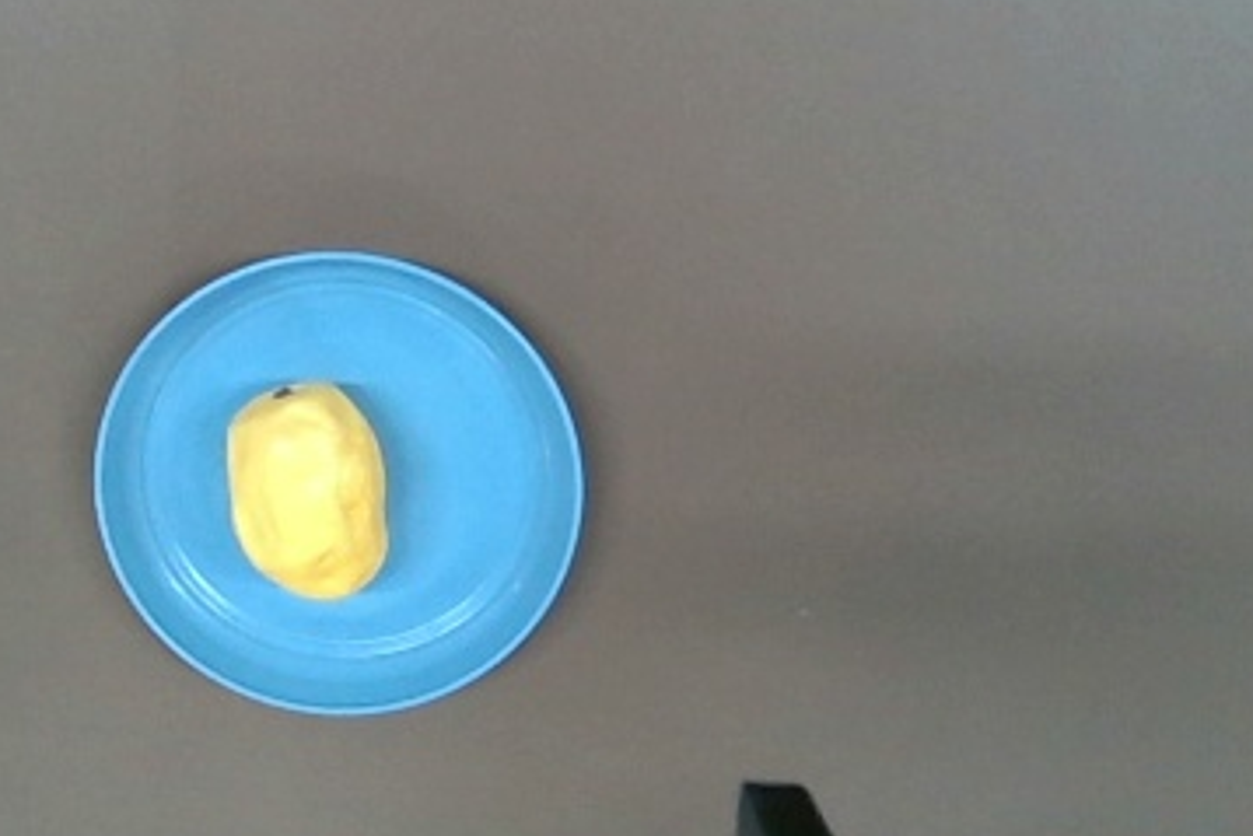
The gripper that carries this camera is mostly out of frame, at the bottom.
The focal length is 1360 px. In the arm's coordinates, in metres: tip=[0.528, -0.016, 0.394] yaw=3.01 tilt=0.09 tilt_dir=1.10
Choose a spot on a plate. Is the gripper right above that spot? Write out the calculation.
Plate: at (456, 393)
Spot straight below the gripper: (430, 278)
Offset right in the image ≈ 0.010 m
Offset up in the image ≈ -0.049 m
Image right, in the arm's axes = (cos(yaw), sin(yaw)) = (cos(3.01), sin(3.01)) = (-0.991, 0.131)
Image up, in the arm's axes = (-sin(yaw), cos(yaw)) = (-0.131, -0.991)
Move = offset right × image right + offset up × image up = 0.010 × (-0.991, 0.131) + (-0.049) × (-0.131, -0.991) = (-0.003, 0.050) m
New position = tip + move = (0.528, -0.016) + (-0.003, 0.050) = (0.525, 0.034) m
Distance to move = √((-0.003)² + 0.050²) = 0.050 m
Lined up (within 0.02 m)? 0.050 ≥ 0.02, so no
